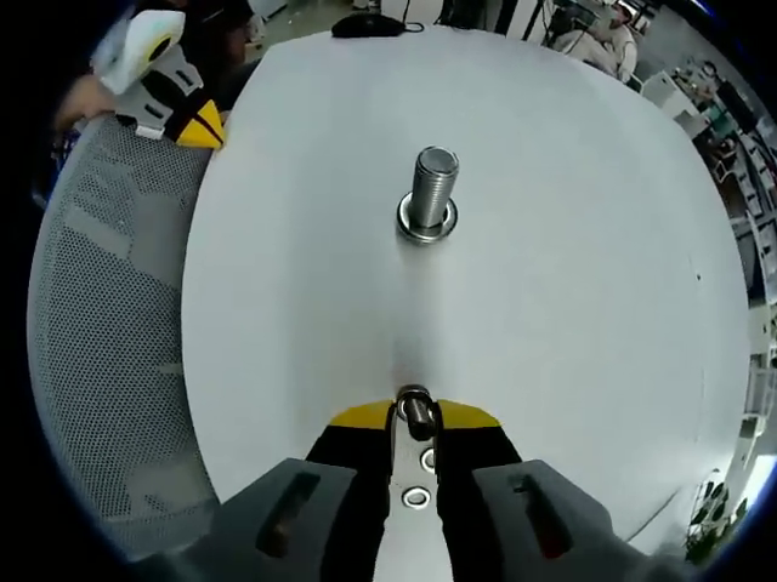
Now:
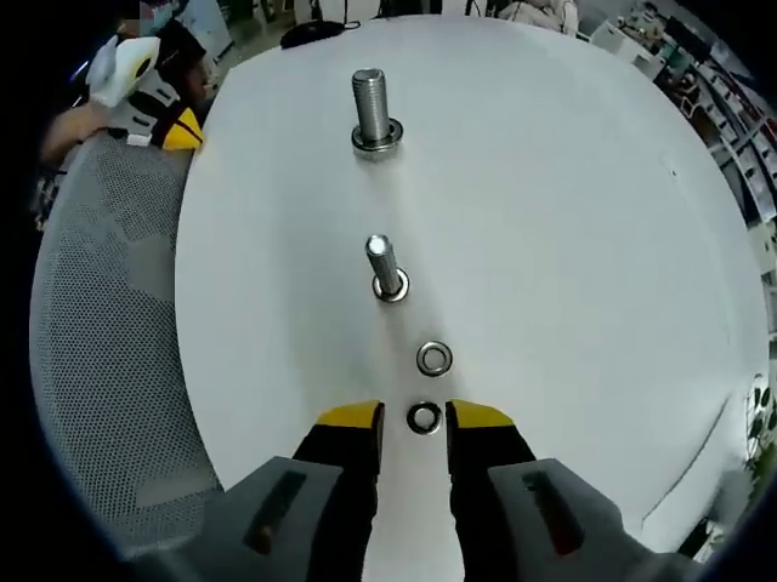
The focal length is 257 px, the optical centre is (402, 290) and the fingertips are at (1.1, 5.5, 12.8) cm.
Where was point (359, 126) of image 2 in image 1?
[410, 204]
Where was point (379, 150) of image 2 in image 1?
[425, 241]
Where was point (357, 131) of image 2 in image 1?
[406, 205]
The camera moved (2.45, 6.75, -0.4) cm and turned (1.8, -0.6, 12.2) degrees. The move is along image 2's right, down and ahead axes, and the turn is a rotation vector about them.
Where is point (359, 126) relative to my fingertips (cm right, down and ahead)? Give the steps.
Match in image 1: (410, 204)
Lens distortion: too large to triangulate
Estimated depth: about 14.7 cm
Right of the camera: about -2.9 cm
Down from the camera: about -11.2 cm
Offset = (right, down, depth) - fingertips = (-2.9, -11.2, 14.7) - (1.1, 5.5, 12.8) = (-4.0, -16.7, 1.9) cm
Is that point where the fingertips would close? no
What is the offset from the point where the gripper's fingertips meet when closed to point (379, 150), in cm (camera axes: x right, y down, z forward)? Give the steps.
Match in image 1: (425, 241)
Lens distortion: too large to triangulate
Estimated depth: about 15.5 cm
Right of the camera: about -1.5 cm
Down from the camera: about -9.5 cm
Offset = (right, down, depth) - fingertips = (-1.5, -9.5, 15.5) - (1.1, 5.5, 12.8) = (-2.6, -15.0, 2.7) cm
Is that point where the fingertips would close? no
